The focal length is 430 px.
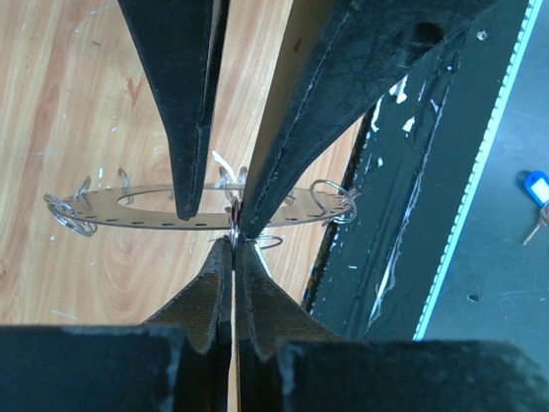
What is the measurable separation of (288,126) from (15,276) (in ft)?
1.159

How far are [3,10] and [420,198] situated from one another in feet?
1.310

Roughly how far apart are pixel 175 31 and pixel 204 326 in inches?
2.05

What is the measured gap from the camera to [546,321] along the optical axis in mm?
498

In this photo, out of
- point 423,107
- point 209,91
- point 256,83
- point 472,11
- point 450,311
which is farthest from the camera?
point 450,311

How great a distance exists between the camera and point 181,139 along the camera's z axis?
0.311 feet

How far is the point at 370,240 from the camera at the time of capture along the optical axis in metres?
0.427

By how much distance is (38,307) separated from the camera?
36.0cm

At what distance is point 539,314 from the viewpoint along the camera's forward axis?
19.45 inches

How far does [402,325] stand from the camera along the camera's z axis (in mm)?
452

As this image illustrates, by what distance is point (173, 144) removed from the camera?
9.6cm

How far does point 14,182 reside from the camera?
0.335m

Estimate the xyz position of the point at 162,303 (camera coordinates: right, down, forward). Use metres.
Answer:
(-0.104, 0.089, 0.387)

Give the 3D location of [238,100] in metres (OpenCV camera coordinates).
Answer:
(-0.032, -0.093, 0.369)

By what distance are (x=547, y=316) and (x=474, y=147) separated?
8.61 inches

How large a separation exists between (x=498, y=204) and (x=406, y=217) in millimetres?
103

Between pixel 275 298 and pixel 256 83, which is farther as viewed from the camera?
pixel 256 83

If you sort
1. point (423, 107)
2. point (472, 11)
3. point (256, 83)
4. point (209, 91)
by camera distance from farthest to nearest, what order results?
point (423, 107), point (256, 83), point (209, 91), point (472, 11)

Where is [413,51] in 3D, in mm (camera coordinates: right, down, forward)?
(23, -26, 72)

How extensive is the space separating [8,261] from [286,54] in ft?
1.137

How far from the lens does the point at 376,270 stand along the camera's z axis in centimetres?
43.4

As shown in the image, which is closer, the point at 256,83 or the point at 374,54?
the point at 374,54

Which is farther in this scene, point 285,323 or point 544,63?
point 544,63
